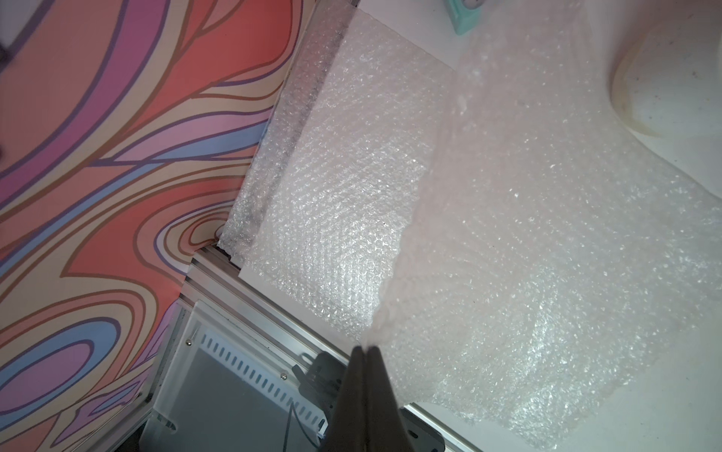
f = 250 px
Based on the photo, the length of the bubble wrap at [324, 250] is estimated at 11.9 in.
